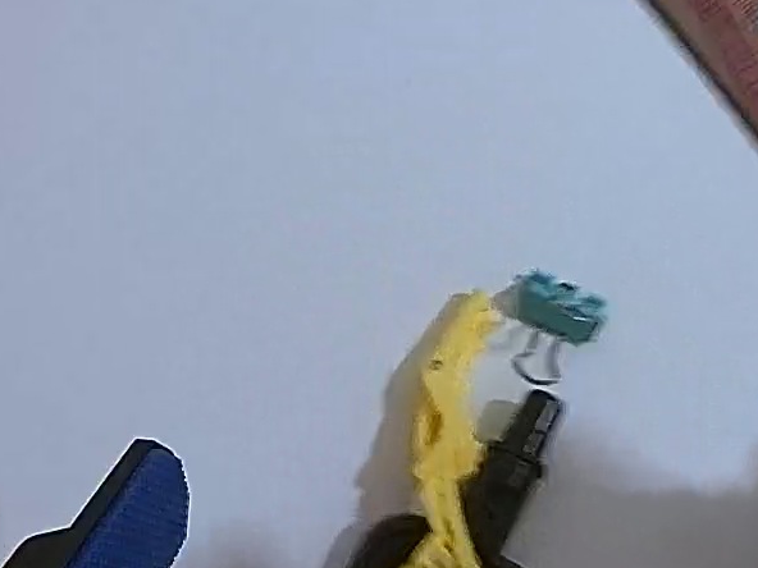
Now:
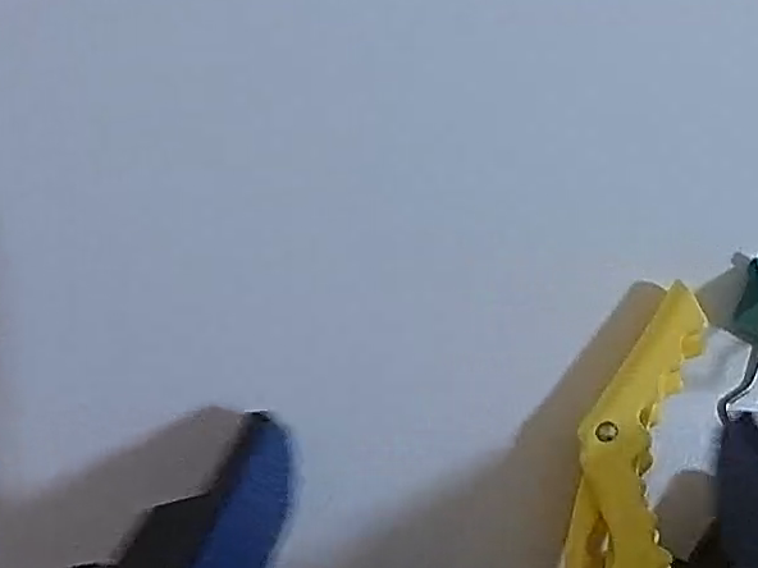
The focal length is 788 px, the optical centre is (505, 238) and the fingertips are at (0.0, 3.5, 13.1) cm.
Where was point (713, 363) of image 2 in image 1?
[506, 337]
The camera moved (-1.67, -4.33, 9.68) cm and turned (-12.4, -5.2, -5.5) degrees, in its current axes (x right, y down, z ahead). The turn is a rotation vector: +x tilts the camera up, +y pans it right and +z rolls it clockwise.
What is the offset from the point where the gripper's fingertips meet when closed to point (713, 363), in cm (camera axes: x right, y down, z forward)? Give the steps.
In image 1: (506, 337)
Lens distortion: small
With the camera's turn undone = (506, 337) rotated by (12.4, 5.2, 5.5) degrees = (576, 169)
Parallax in y = 169 - 363 = -194 px
Pixels from centre = 169 - 238 = -69 px
Depth = (focal length × move down - pixels from centre × move ahead) / parallax = (788 × (-4.33) - (-69) × 9.68) / (-194) = (-3412.04 - (-667.92)) / (-194) = -2744.12 / (-194) = 14.1 cm
Right of the camera ≈ 3.9 cm
Down from the camera ≈ 2.3 cm
Offset = (right, down, depth) - fingertips = (3.9, 2.3, 14.1) - (0.0, 3.5, 13.1) = (3.9, -1.2, 1.0) cm
Would closing now pinch that exact spot? maybe
